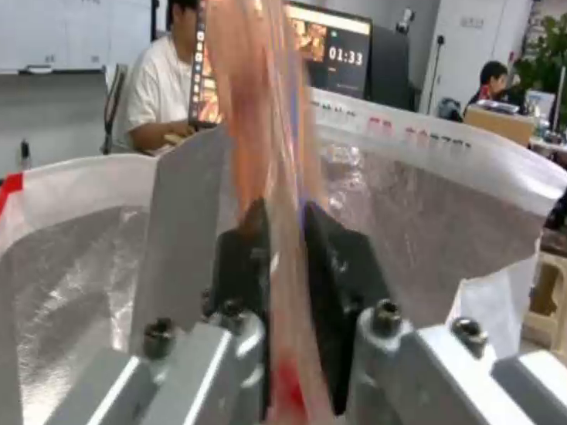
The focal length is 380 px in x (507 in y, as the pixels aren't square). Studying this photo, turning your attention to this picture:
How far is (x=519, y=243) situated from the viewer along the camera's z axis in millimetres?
248

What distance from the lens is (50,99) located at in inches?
103.80

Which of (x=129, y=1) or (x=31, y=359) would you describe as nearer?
(x=31, y=359)

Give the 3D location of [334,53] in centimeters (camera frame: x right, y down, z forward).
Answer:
(17.8, -42.8, 138.2)

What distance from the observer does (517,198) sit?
0.253 m

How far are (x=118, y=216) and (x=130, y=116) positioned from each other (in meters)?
1.725

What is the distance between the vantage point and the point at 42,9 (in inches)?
94.09

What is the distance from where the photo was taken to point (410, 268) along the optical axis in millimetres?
312

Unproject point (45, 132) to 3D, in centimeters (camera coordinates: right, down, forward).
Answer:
(-176.6, -45.1, 266.3)

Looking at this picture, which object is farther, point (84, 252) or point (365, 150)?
point (365, 150)

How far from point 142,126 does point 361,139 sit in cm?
165.6

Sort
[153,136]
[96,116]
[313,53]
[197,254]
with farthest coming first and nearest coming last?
1. [96,116]
2. [153,136]
3. [313,53]
4. [197,254]

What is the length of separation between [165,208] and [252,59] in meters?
0.177

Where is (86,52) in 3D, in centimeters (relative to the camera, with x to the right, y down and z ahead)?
(-145.6, -88.7, 268.1)

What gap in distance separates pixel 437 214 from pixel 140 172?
22.5cm

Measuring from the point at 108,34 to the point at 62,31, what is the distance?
14.75 inches

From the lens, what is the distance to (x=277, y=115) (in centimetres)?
13.2

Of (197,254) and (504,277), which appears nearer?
(504,277)

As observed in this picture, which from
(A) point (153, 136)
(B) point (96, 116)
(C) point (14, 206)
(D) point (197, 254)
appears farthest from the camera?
(B) point (96, 116)

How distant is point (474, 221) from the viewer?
0.904 feet

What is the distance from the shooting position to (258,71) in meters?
0.134

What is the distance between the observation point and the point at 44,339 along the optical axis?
0.230 m

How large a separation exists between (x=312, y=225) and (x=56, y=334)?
0.209 meters
